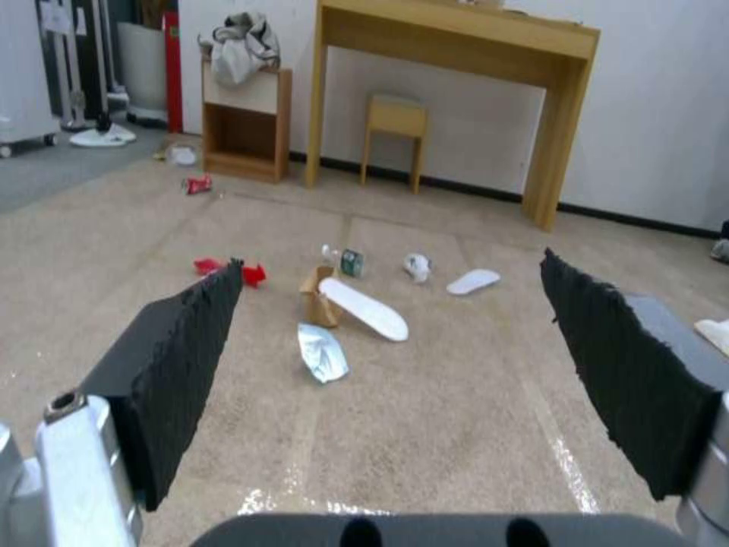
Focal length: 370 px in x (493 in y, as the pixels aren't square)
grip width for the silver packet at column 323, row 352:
97 millimetres
